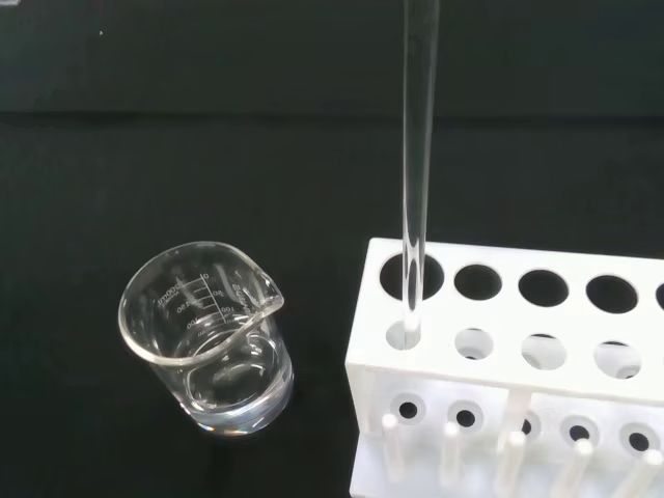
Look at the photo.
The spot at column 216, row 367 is 8cm above the table.
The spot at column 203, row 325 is 3cm above the table.
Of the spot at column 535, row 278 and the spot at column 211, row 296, the spot at column 211, row 296 is lower.
